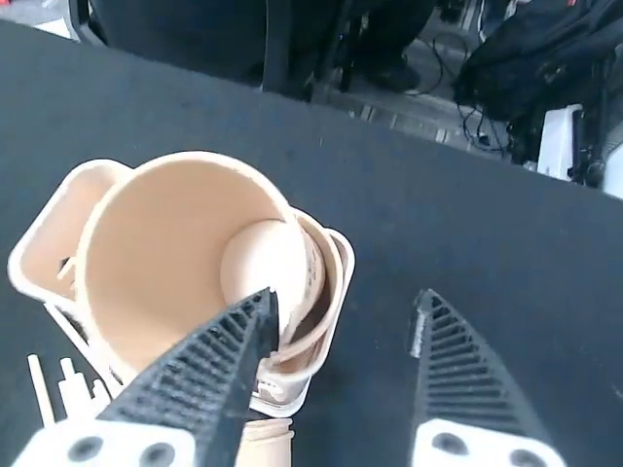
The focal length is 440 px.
Query: If I'm looking through this camera, how far away is the spot at pixel (x=486, y=352) (cm)?
Result: ~10.0 centimeters
Query: Along the viewing direction, how far away is the spot at pixel (x=301, y=151) (cm)?
Result: ~42.8 centimeters
Query: the camera and the spot at pixel (x=590, y=422) more than 10 centimeters apart?
Result: yes
Query: Please give distance of the spot at pixel (x=486, y=352) from the spot at pixel (x=328, y=452). (in cm)
Result: ~25.9 centimeters
Query: Is the spot at pixel (x=544, y=197) at a shallower depth than the spot at pixel (x=300, y=440)?
Result: no
Query: Estimate the camera's range to the spot at pixel (x=588, y=341). (in cm)
Result: ~36.5 centimeters
